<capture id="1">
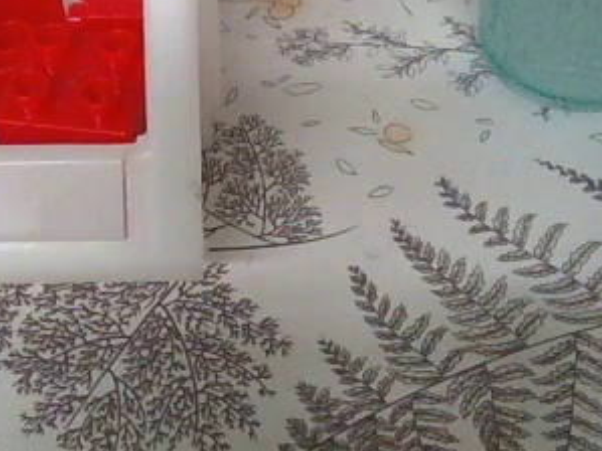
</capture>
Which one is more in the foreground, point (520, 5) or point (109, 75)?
Point (109, 75)
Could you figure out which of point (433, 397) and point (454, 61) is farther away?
Point (454, 61)
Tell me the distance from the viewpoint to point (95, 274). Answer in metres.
0.164 m
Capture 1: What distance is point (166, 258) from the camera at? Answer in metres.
0.162 m
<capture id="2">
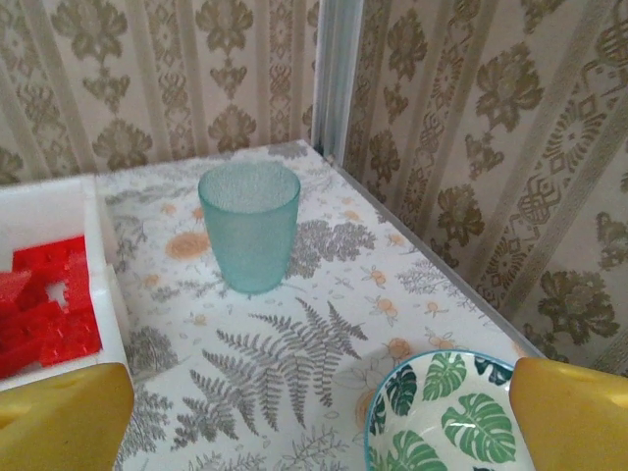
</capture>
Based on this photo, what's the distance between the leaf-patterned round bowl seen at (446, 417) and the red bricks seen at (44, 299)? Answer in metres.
0.312 m
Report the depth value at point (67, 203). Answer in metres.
0.316 m
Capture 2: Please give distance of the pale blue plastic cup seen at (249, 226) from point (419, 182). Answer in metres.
0.258 m
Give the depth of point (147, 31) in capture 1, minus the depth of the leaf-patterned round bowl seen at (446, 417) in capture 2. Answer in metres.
-0.092 m
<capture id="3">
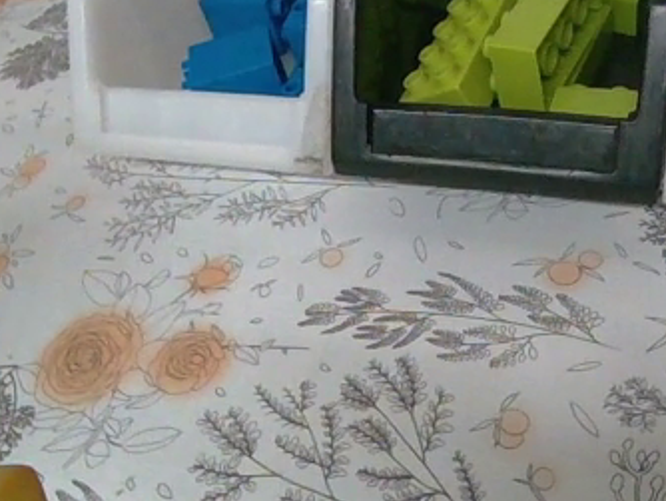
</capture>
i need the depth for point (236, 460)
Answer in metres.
0.264 m
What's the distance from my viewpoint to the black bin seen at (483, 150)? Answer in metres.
0.273 m
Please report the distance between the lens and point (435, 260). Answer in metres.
0.293 m
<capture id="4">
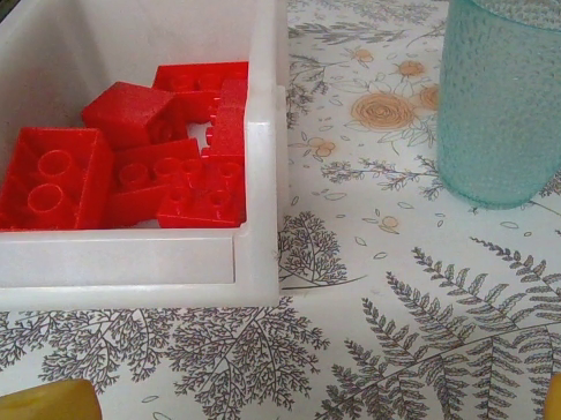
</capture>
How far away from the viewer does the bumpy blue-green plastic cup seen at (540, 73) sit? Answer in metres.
0.155 m
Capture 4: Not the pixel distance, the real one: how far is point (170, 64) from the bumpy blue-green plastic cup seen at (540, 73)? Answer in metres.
0.206 m
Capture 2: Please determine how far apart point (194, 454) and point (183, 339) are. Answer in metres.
0.087 m
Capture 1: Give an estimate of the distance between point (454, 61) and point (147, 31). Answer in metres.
0.120 m
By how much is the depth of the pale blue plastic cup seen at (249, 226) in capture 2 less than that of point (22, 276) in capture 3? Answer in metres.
0.075 m
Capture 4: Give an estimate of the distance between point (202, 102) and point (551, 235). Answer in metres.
0.198 m
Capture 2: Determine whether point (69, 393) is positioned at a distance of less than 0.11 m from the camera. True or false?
True
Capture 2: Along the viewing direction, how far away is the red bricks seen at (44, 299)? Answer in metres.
0.302 m
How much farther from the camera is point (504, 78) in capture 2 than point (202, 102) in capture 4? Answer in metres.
0.058 m
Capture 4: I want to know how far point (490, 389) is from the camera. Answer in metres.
0.160 m
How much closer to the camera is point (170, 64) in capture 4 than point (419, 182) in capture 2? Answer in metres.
0.177 m
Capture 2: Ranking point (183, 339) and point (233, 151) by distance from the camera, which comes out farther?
Point (233, 151)
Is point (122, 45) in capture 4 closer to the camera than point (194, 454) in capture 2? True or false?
False
